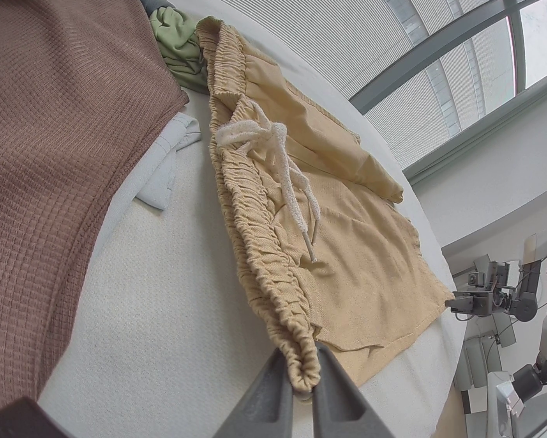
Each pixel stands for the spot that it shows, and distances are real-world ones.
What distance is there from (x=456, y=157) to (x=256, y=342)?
230.4cm

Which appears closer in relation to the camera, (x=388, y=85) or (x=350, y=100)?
(x=388, y=85)

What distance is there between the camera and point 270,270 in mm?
89

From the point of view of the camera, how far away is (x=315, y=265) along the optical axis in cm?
14.3

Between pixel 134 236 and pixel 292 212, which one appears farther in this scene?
pixel 292 212

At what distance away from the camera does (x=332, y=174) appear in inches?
9.36

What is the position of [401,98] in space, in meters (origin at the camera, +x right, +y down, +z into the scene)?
(0.923, -0.927, 1.213)

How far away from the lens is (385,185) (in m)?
0.31

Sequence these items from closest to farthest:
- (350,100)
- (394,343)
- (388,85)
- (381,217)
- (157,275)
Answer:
(157,275) → (394,343) → (381,217) → (388,85) → (350,100)

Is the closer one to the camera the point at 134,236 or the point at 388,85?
the point at 134,236

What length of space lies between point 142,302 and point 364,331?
16.3cm

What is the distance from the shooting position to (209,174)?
144mm

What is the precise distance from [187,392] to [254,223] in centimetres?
8.6

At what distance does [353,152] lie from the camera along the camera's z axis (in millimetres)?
230

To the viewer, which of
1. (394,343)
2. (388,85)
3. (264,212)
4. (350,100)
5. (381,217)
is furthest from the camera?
(350,100)

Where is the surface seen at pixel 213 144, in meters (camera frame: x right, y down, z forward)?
(-0.039, -0.048, 0.127)

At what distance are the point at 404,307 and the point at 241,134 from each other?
0.27 meters

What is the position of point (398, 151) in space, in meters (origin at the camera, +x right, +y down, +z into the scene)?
(1.154, -0.666, 1.643)

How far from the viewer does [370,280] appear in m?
0.19

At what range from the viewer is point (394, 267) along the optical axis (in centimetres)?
24.4

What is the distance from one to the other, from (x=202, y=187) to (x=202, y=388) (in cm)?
11.6

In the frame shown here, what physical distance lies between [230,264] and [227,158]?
0.205ft

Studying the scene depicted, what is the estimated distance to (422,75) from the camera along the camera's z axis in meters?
1.03
